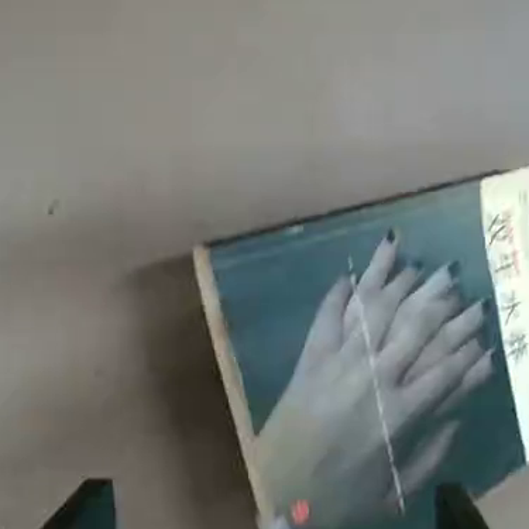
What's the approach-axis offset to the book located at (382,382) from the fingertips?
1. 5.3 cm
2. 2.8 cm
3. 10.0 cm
3
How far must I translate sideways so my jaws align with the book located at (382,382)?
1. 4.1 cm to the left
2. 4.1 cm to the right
2
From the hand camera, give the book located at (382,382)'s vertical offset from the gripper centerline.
0.6 cm up.
